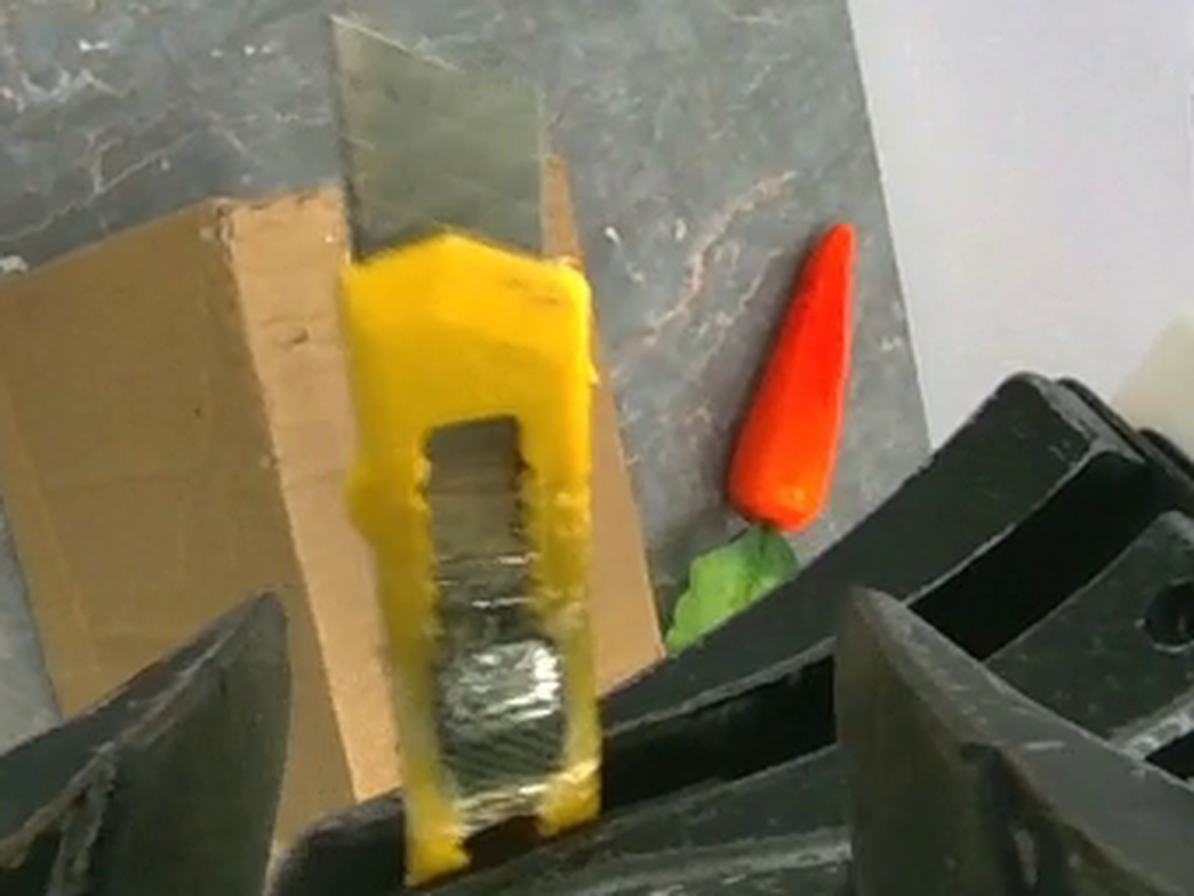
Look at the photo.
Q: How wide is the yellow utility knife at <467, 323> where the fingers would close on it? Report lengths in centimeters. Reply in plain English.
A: I'd put it at 2.2 cm.
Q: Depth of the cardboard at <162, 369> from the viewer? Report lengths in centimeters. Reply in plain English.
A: Its depth is about 32.8 cm.
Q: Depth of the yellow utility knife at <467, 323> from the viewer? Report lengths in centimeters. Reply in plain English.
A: 12.5 cm, roughly.
